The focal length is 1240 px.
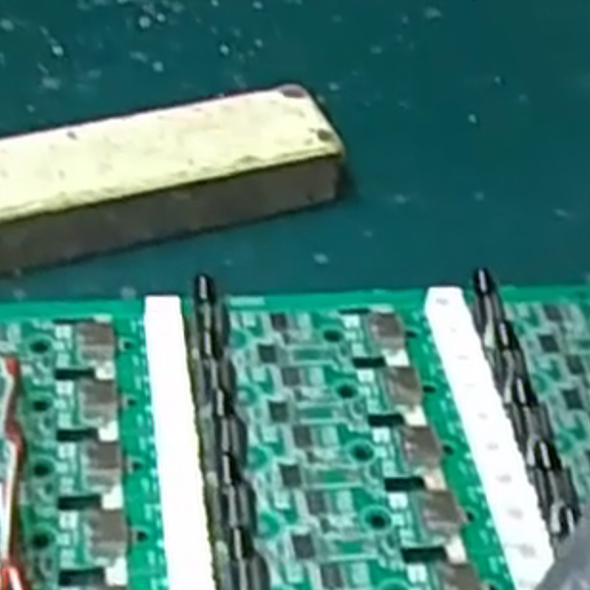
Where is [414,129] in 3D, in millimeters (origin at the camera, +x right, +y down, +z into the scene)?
(32, -44, 332)

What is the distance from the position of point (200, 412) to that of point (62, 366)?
0.104 feet

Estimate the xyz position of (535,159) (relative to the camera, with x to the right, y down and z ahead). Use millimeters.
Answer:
(64, -36, 332)

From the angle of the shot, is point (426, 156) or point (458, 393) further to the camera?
point (426, 156)

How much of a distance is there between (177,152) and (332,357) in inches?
2.45

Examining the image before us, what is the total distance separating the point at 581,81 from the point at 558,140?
33 millimetres

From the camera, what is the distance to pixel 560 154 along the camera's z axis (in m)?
0.336

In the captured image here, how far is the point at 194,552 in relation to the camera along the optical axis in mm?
229

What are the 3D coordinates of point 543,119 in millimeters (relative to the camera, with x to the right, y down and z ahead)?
(69, -49, 346)

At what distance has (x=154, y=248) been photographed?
0.291 meters

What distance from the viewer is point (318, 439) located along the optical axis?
0.254 m

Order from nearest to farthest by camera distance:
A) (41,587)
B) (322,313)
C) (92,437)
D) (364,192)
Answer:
(41,587) < (92,437) < (322,313) < (364,192)

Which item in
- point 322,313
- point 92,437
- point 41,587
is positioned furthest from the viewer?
point 322,313

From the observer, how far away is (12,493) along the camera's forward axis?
23.5 centimetres

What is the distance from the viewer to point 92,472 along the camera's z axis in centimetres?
24.0

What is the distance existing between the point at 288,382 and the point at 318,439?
1.6 centimetres

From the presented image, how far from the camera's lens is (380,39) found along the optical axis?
14.28 inches

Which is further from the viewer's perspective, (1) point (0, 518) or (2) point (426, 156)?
(2) point (426, 156)

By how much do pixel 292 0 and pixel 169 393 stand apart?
0.161 metres

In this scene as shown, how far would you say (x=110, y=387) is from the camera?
0.255 meters

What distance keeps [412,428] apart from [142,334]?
6.1cm

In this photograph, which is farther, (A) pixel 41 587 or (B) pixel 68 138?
(B) pixel 68 138

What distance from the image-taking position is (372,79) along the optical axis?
348mm
